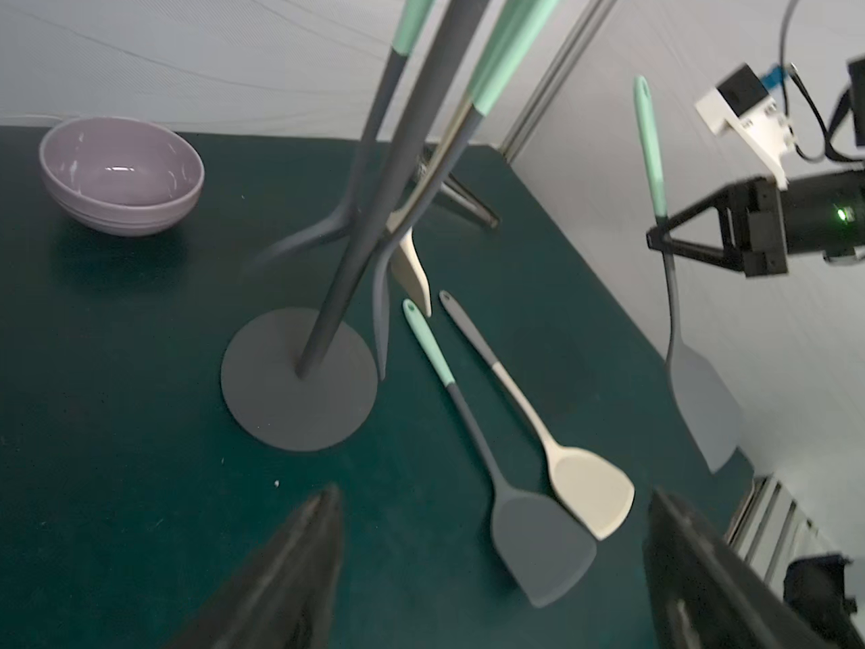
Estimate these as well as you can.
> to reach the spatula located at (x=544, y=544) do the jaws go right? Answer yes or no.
Yes
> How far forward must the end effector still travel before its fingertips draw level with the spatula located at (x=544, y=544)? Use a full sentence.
The fingertips would draw level with the spatula located at (x=544, y=544) after a forward move of 202 mm.
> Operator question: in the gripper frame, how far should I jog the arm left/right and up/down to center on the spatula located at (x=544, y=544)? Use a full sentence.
The in-plane displacement from the gripper axis to the spatula located at (x=544, y=544) amounts to 47 mm right and 316 mm down.
